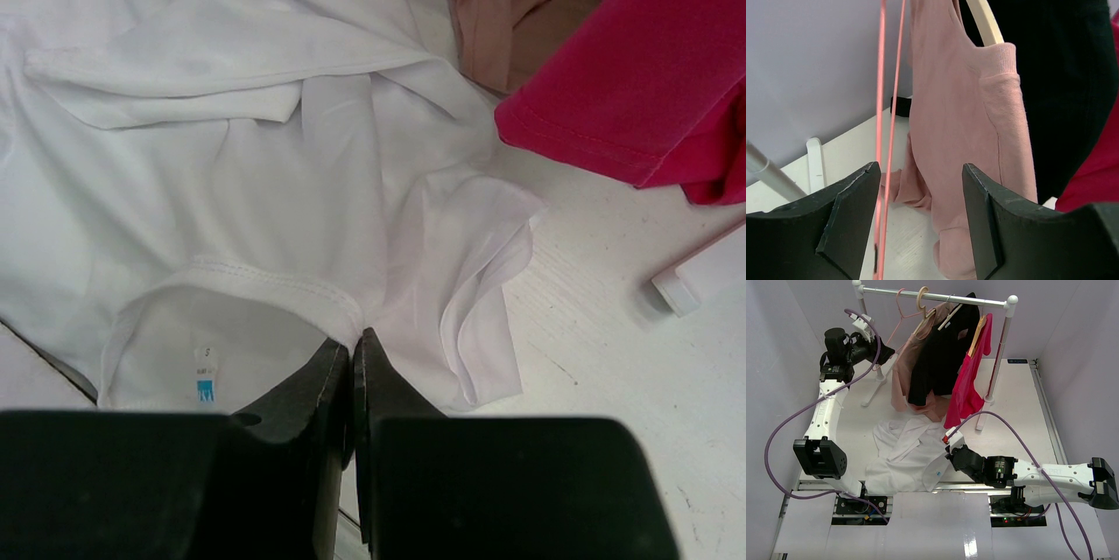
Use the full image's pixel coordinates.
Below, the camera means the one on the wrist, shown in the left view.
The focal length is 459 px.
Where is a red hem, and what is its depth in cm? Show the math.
Location: (583, 150)
Opposite edges: (497, 110), (647, 179)
Span in pixels = √((647 - 497)² + (179 - 110)²) = 165 px
Actual span ≈ 7.3 cm
Depth = focal length × actual span / span in pixels = 459 × 7.3 / 165 = 20.3 cm
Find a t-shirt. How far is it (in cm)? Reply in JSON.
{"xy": [268, 175], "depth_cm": 29.0}
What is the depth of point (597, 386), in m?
0.303
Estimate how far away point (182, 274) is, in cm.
26.2
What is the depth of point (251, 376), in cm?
26.7
